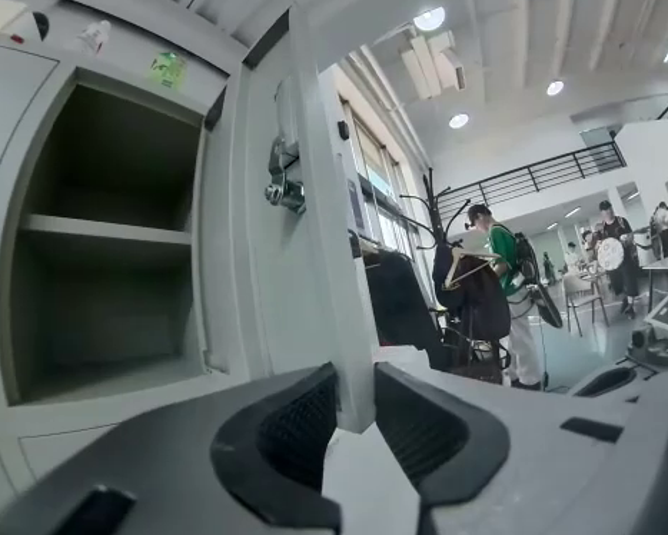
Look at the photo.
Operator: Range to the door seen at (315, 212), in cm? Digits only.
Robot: 11.3
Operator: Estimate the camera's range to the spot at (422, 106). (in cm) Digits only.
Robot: 395.2
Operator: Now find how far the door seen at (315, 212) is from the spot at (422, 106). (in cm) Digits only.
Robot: 563.6
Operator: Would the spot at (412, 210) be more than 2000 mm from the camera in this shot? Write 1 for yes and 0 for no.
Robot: 1
